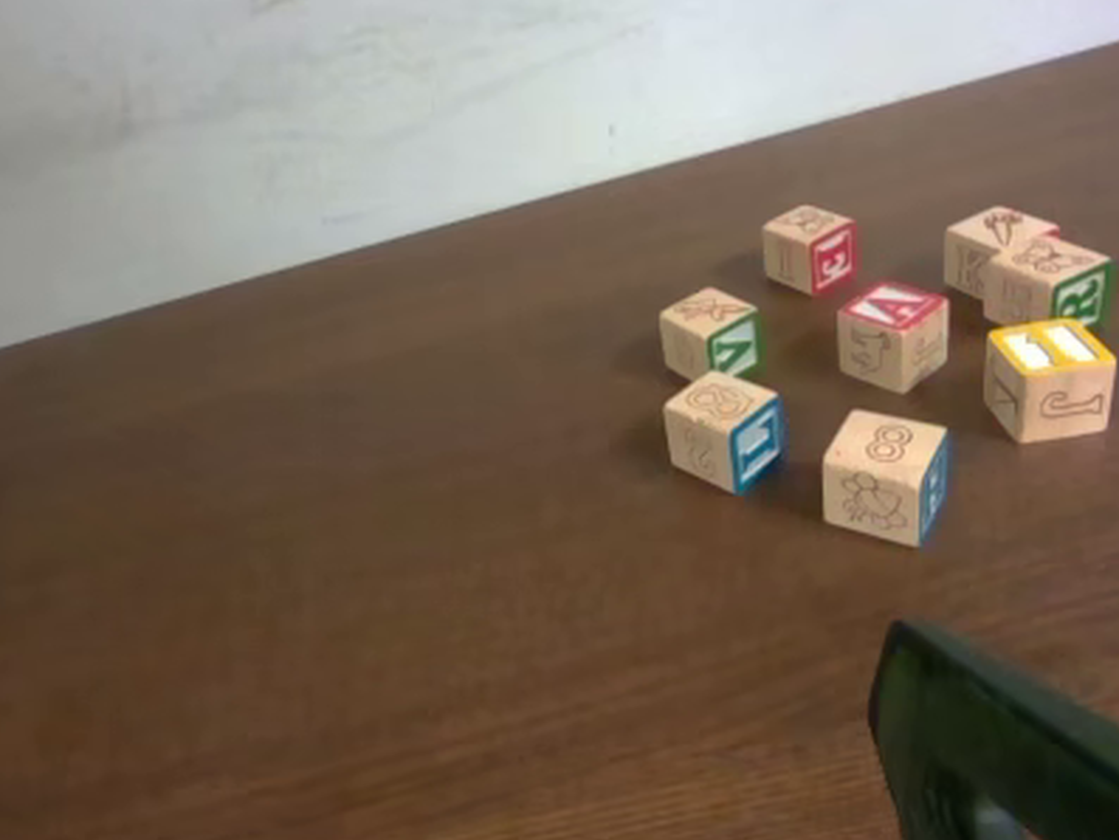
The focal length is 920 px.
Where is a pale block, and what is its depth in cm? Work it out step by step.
Position in the image: (889, 452)
Edges: (825, 466), (944, 489)
Apparent span = sqrt((944 - 825)^2 + (489 - 466)^2) = 121 px
True span: about 3.9 cm
Depth = focal length * true span / apparent span = 920 * 3.9 / 121 = 29.7 cm
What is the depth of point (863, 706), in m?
0.258
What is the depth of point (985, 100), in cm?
57.6
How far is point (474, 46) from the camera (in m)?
0.566
